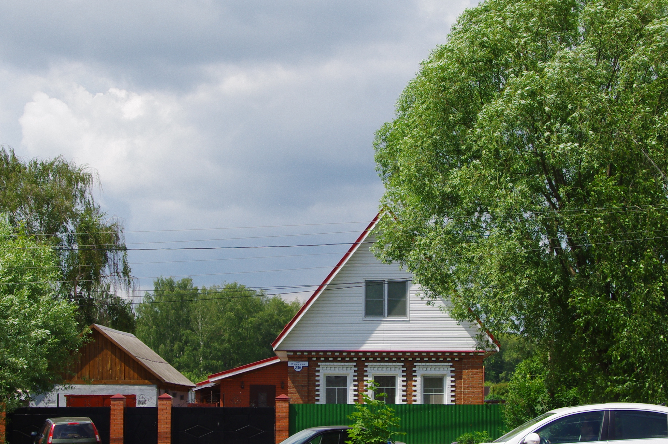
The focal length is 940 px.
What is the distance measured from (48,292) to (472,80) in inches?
608

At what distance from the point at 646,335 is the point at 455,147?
24.7ft

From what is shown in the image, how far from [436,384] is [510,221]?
1203cm

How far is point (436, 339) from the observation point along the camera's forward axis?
3260cm

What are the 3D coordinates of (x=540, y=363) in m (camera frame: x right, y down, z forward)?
(5.46, 3.73, 24.73)

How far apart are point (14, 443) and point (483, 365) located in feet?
54.9

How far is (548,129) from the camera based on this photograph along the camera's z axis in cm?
2214

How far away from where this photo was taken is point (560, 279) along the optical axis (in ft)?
72.9

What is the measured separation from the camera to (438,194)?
2410cm

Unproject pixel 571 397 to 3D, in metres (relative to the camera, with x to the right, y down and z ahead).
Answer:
(5.71, 4.21, 22.50)

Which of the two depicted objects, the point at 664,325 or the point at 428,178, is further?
the point at 428,178

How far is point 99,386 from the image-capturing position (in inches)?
1629

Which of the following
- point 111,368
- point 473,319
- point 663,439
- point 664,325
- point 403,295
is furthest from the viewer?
point 111,368

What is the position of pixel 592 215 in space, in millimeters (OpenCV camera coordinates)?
(5662, -146, 20639)

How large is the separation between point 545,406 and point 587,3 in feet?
35.2

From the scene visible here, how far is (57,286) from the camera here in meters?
31.2

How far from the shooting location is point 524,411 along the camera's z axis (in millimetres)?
27315

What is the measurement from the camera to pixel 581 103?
21120 millimetres

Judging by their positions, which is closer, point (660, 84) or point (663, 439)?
point (663, 439)

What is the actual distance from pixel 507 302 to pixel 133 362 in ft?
79.1

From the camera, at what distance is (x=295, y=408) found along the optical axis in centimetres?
3041

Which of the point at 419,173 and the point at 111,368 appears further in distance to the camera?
the point at 111,368

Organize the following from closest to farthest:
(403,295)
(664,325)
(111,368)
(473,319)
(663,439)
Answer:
(663,439)
(664,325)
(473,319)
(403,295)
(111,368)
